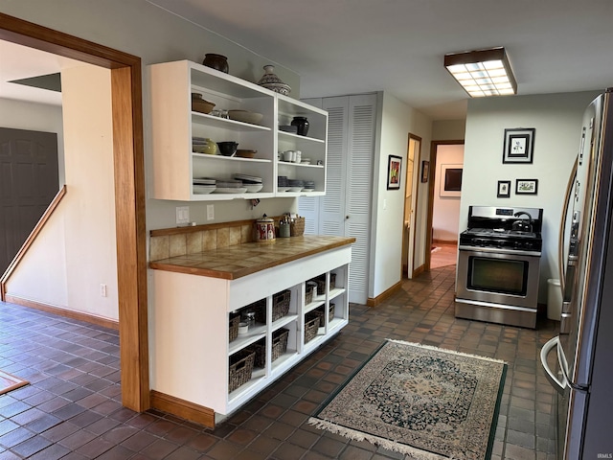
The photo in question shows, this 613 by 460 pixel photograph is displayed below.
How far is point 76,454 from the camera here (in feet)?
7.04

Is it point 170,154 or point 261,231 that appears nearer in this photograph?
point 170,154

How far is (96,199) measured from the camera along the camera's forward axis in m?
3.85

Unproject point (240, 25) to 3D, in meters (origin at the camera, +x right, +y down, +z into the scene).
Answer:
(-0.42, -1.32, 2.72)

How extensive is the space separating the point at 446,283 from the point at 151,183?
4.77 metres

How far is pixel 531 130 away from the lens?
4.57 meters

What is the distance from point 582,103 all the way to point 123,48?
14.4 ft

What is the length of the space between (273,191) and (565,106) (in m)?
3.39

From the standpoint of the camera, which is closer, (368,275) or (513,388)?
(513,388)

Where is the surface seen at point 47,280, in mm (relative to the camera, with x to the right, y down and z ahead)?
(-2659, 516, 4324)

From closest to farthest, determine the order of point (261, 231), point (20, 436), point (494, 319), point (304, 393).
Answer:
1. point (20, 436)
2. point (304, 393)
3. point (261, 231)
4. point (494, 319)

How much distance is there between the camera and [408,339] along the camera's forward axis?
12.6 ft

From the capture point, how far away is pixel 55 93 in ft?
15.8

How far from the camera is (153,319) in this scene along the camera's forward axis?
257 centimetres

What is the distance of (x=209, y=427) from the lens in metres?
2.41

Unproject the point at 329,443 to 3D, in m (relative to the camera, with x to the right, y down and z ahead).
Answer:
(0.13, 1.16, 2.29)

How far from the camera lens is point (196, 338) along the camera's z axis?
243cm

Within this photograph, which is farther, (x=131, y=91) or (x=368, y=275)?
(x=368, y=275)

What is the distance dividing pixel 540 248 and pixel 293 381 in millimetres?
2789

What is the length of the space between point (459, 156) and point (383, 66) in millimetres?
6211

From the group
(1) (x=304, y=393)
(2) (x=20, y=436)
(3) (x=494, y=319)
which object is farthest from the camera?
(3) (x=494, y=319)

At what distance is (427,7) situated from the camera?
7.79 feet

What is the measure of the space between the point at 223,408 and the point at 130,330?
0.73 metres
